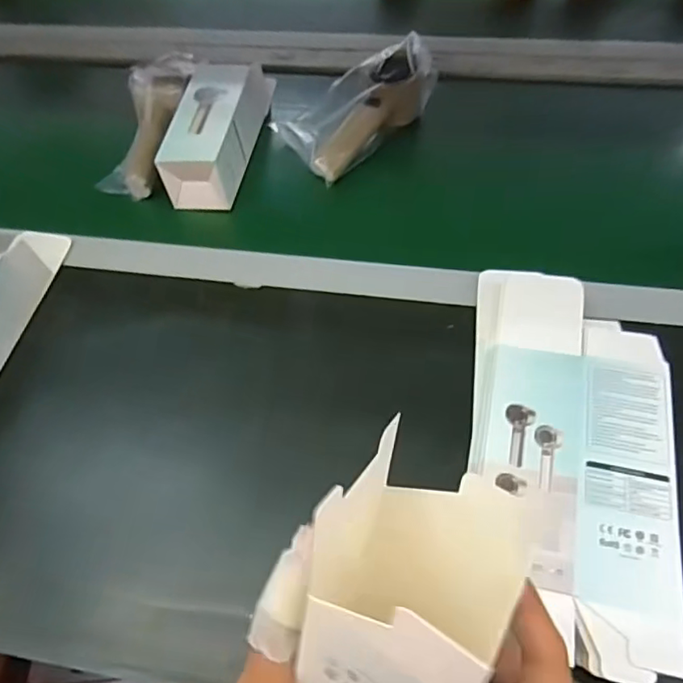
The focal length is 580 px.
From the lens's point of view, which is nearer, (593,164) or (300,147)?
(300,147)

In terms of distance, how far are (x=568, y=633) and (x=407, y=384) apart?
7.67 inches

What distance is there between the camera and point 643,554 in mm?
336

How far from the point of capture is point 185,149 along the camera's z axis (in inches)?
21.06

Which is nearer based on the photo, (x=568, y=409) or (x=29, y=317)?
(x=568, y=409)

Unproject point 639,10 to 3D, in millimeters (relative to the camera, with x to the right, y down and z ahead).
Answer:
(410, -457, 796)

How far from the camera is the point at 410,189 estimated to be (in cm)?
73.8

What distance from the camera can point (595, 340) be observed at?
419 millimetres

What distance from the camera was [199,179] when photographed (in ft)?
1.791

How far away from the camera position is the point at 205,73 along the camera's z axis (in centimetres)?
61.3

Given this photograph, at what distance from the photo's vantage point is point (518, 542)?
0.343 meters

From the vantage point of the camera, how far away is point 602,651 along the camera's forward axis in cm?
31.2

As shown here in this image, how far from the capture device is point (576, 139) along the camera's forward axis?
787 millimetres

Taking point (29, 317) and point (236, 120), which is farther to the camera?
point (236, 120)

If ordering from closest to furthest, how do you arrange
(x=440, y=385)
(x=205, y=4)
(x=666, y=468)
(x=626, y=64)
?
1. (x=666, y=468)
2. (x=440, y=385)
3. (x=626, y=64)
4. (x=205, y=4)

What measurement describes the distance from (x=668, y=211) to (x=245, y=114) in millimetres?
591

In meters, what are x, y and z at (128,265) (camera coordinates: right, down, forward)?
(-0.196, -0.070, 0.530)

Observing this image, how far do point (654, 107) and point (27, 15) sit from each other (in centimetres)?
125.2

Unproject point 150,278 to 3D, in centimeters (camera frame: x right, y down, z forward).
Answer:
(-17.0, -5.6, 51.4)

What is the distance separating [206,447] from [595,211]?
2.168ft

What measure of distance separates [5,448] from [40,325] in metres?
0.107

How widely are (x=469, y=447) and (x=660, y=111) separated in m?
0.583

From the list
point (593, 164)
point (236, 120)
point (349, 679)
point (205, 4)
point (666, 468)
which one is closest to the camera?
point (349, 679)
